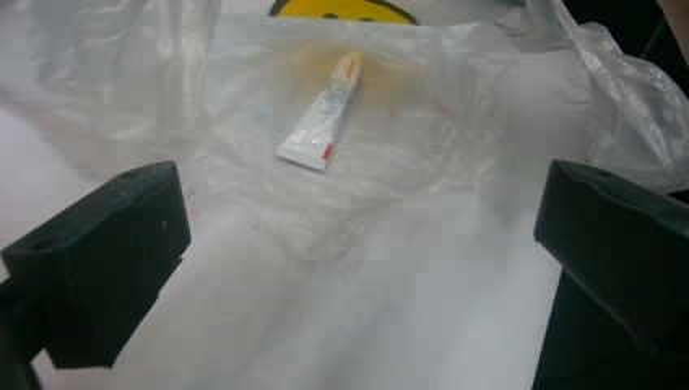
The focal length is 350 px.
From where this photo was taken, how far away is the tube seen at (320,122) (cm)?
25.6 centimetres
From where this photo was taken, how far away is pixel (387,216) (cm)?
21.7 centimetres
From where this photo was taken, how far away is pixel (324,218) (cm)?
21.1 centimetres
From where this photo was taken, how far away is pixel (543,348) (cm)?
17.6 centimetres
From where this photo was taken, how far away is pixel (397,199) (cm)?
22.7 centimetres
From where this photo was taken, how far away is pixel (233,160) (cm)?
23.0 centimetres
